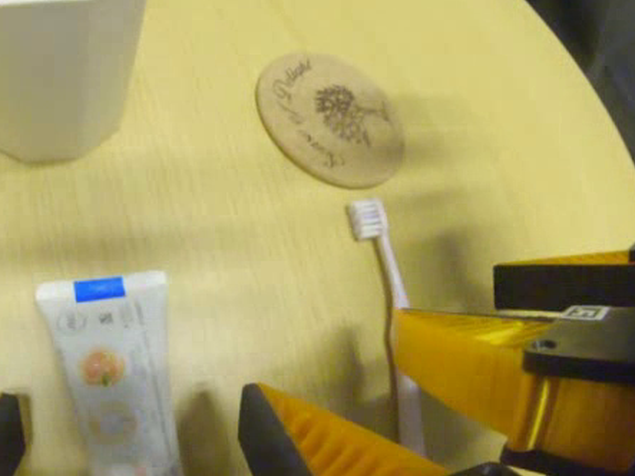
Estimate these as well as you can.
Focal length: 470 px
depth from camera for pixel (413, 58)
Roughly 30 centimetres
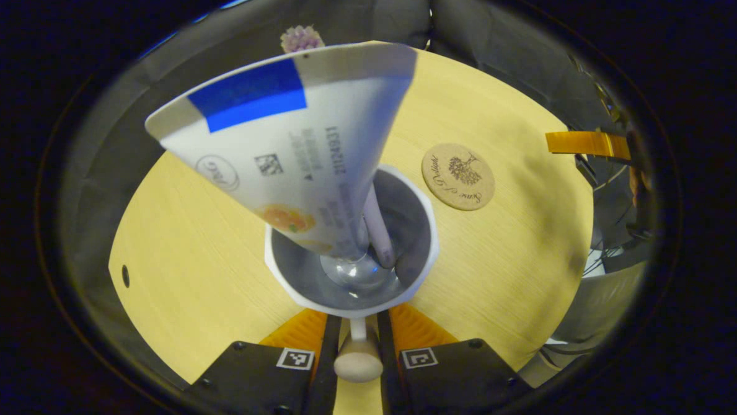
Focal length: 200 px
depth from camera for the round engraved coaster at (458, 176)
Roughly 24 centimetres
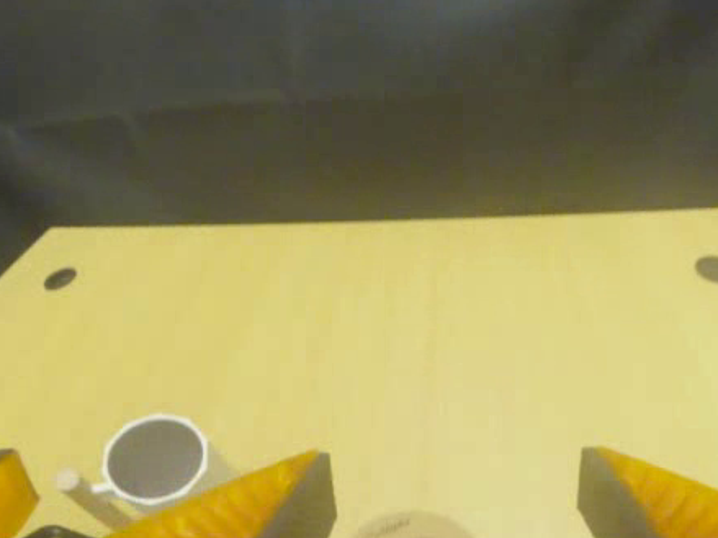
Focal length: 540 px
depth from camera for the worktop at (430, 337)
Roughly 52 centimetres
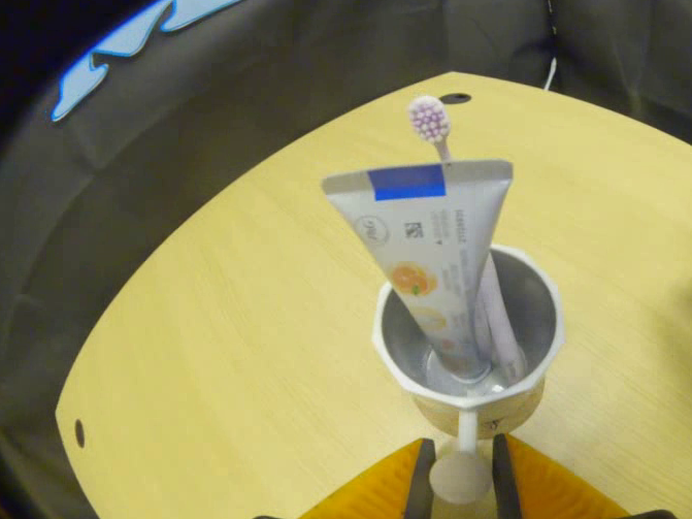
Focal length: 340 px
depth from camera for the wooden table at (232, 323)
Roughly 31 centimetres
